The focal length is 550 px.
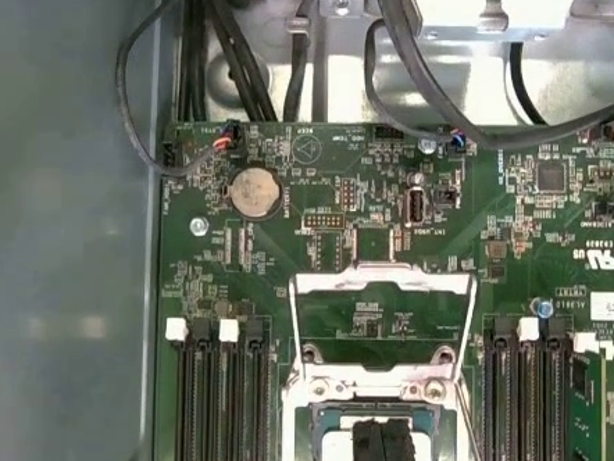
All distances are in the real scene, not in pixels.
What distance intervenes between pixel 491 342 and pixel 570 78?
0.121 meters

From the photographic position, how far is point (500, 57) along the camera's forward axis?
23.5 cm

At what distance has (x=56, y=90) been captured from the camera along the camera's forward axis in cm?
15.4

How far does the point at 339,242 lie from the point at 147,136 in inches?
3.42

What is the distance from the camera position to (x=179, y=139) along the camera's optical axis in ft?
0.766

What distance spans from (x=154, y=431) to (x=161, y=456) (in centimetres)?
1.0

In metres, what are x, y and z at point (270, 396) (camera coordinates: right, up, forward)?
(-0.015, -0.067, 0.226)

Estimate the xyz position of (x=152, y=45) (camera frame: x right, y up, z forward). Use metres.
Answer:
(-0.061, 0.074, 0.222)

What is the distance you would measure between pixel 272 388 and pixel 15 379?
0.106 metres

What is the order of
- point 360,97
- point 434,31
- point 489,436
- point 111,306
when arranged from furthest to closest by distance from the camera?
point 360,97
point 489,436
point 111,306
point 434,31

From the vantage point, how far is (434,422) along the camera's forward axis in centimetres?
21.6

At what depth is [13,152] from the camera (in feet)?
0.442

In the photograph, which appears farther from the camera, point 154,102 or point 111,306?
point 154,102

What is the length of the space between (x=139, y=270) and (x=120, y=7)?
9.6 centimetres

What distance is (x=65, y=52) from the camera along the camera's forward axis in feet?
0.519

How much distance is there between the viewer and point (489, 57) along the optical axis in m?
0.236

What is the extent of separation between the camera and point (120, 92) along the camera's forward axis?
0.194m

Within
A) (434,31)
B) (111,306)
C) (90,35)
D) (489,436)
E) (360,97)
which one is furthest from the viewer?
(360,97)

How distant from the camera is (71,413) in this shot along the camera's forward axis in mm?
169

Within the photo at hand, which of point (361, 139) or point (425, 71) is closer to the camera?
point (425, 71)

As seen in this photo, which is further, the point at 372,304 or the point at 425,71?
the point at 372,304

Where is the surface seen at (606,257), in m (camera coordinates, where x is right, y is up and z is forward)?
(0.122, -0.011, 0.217)

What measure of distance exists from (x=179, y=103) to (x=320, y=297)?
10.4 centimetres
